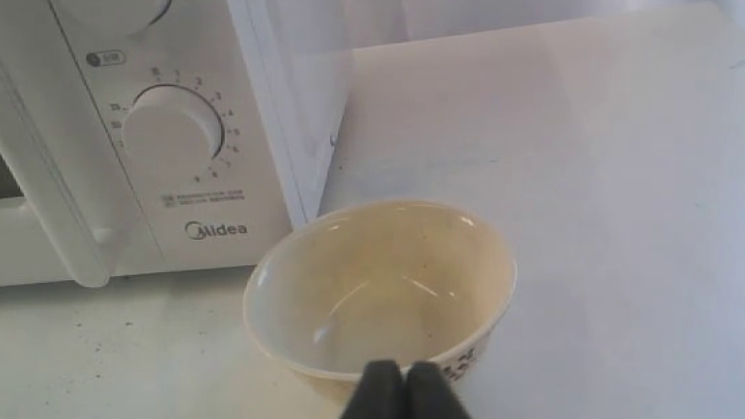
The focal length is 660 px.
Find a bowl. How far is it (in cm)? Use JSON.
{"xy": [380, 286], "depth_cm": 38.0}
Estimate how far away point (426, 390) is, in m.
0.10
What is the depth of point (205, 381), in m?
0.36
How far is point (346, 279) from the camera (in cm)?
37.5
